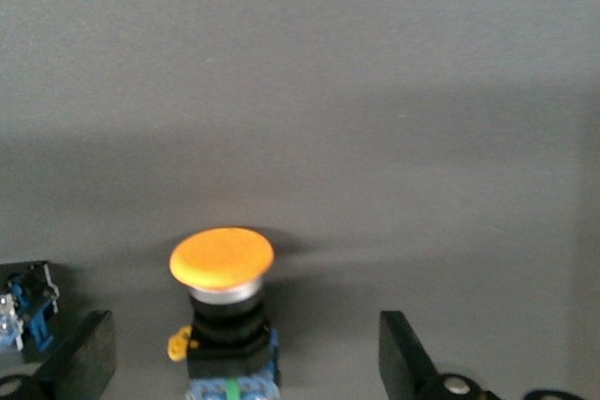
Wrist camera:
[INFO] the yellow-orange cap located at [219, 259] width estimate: 4 centimeters
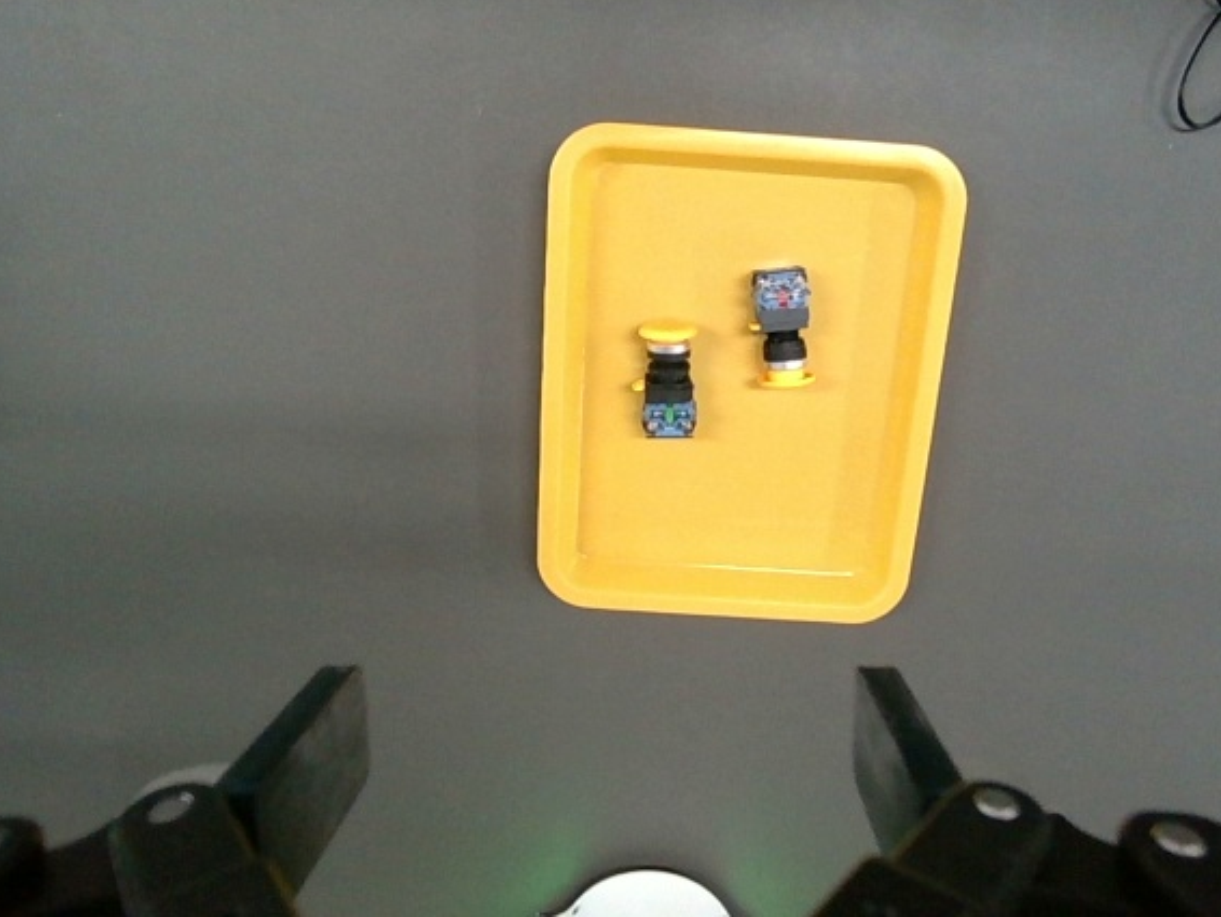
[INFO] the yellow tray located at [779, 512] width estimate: 26 centimeters
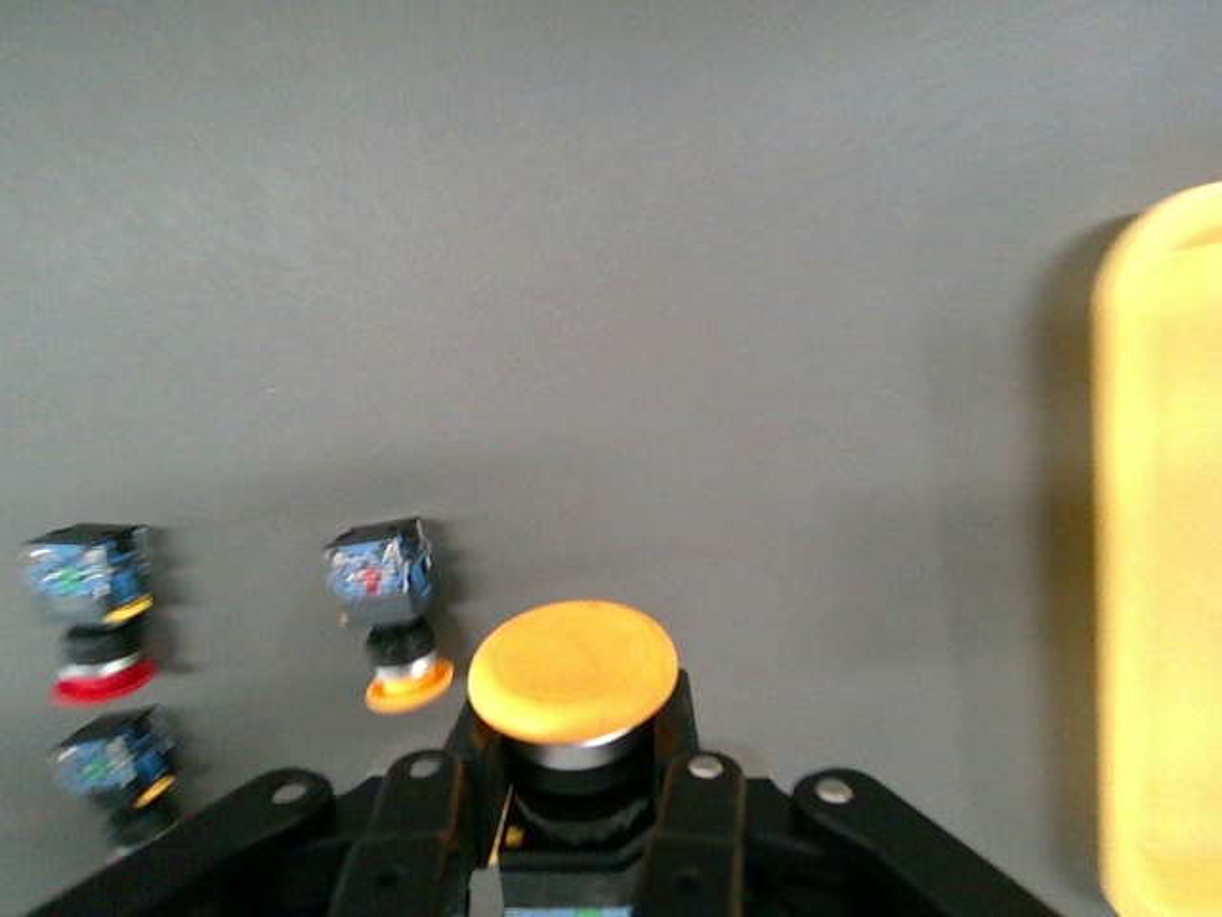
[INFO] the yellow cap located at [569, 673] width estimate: 4 centimeters
